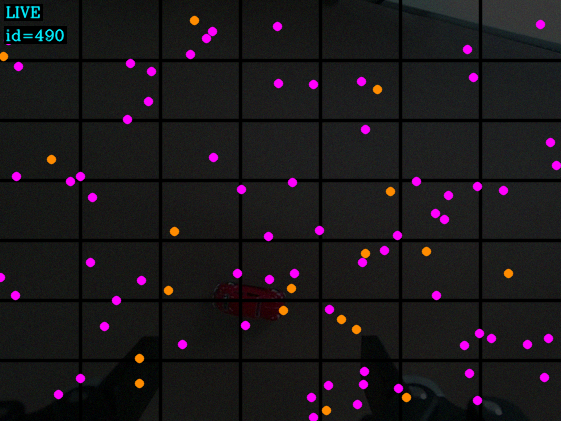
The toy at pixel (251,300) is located 345 millimetres from the end effector's fingertips.
